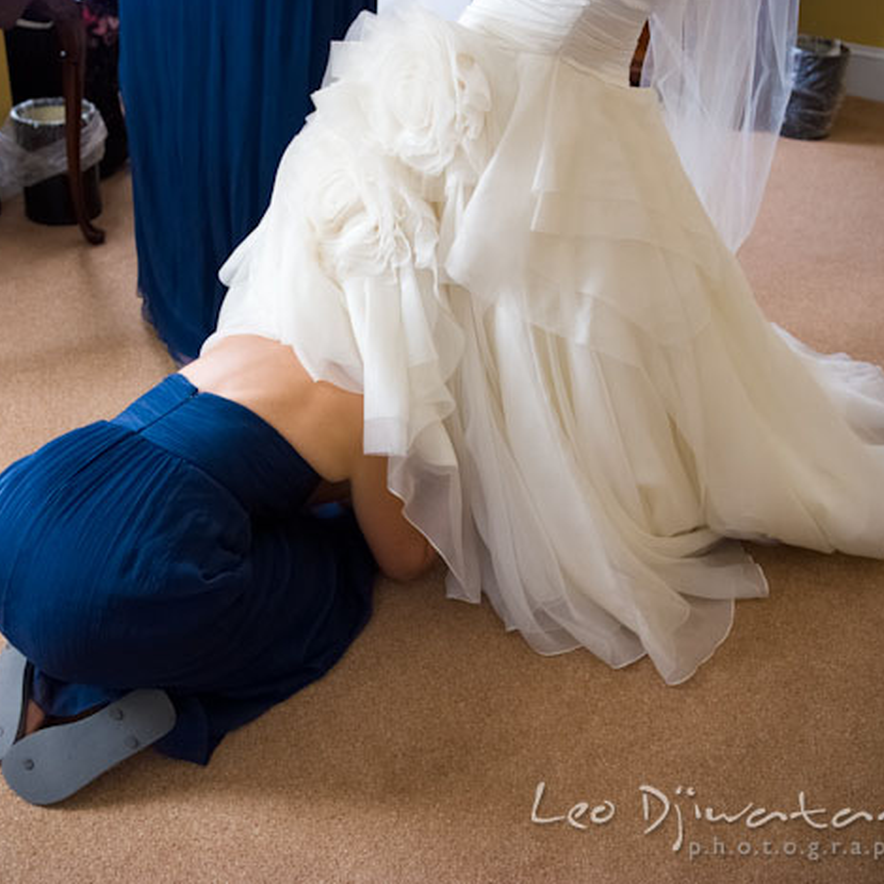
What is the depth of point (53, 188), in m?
3.156
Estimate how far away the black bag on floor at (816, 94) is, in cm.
368.2
